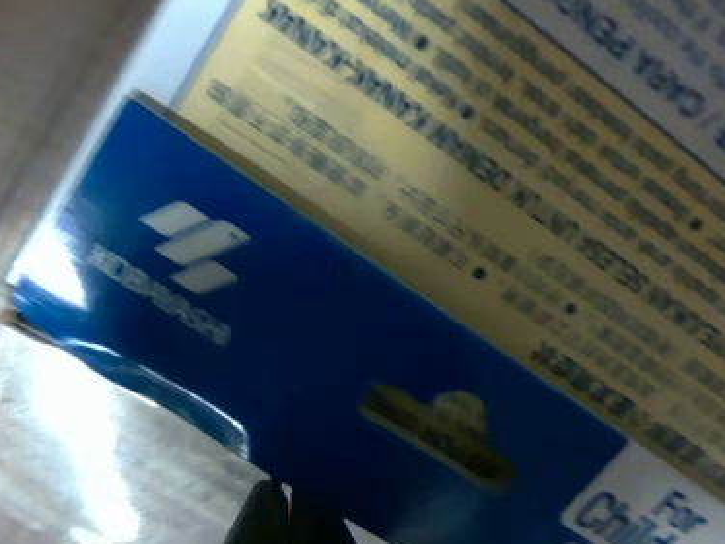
I want the one farther from the camera, the surface at (53,527) or the surface at (378,476). Reply in plain English. Ranking the surface at (53,527) and the surface at (378,476) by depth, the farther comes out as the surface at (53,527).
What's the camera depth reading for the surface at (564,436), in centimeters? Reply in plain English. The z-distance from the camera to the surface at (564,436) is 8.0 centimeters.
What is the Euclidean distance between the surface at (78,68) and the surface at (350,249), in centimeters? Reply in plain English. The vector from the surface at (78,68) to the surface at (350,249) has a length of 4.9 centimeters.
What's the distance from my viewpoint to the surface at (265,253), in centimeters? Reply in plain English. The depth of the surface at (265,253) is 7.0 centimeters.
is the surface at (32,222) further away than 7 centimeters from cam
(Y/N) Y
What's the z-distance of the surface at (78,68) from the camera, in centimeters? Reply in plain English. The camera depth at the surface at (78,68) is 8.6 centimeters.
